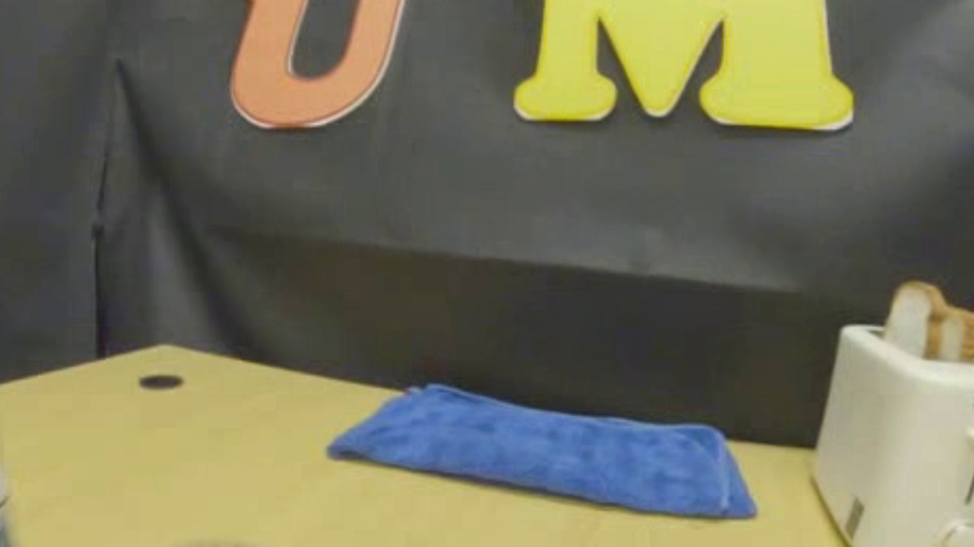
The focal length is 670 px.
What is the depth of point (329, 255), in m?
0.82
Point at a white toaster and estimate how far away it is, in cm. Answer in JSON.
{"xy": [932, 422], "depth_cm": 36.9}
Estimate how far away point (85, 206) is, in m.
0.98
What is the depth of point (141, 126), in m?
0.95
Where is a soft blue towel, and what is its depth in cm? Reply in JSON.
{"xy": [641, 465], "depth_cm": 56.4}
